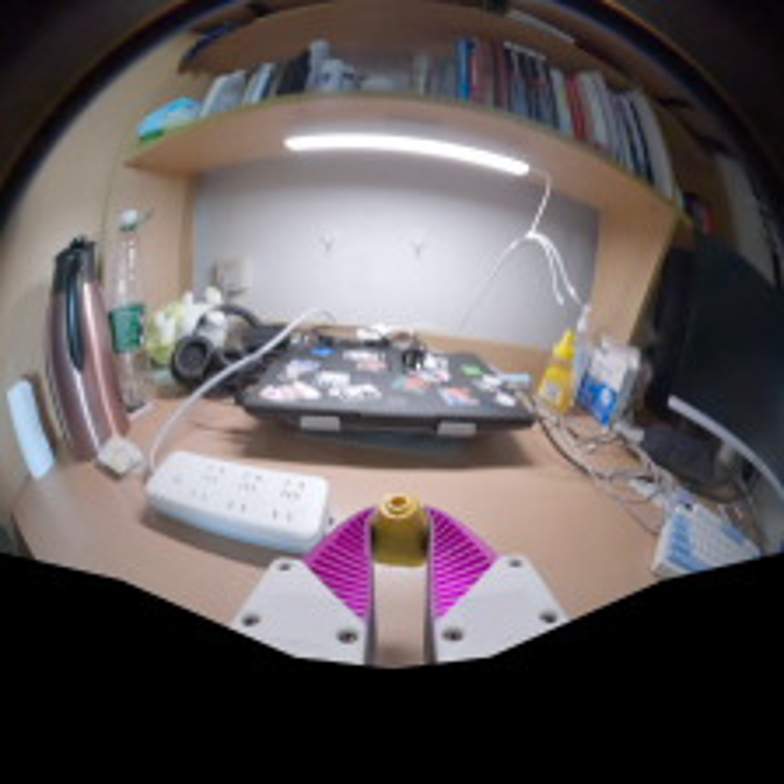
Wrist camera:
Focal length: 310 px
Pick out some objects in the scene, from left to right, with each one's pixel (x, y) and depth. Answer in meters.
- black headphones: [197, 358], 0.448 m
- white power strip: [285, 512], 0.223 m
- white LED light bar: [316, 141], 0.333 m
- black laptop with stickers: [334, 386], 0.376 m
- yellow bottle: [554, 386], 0.495 m
- clear plastic bottle: [582, 348], 0.508 m

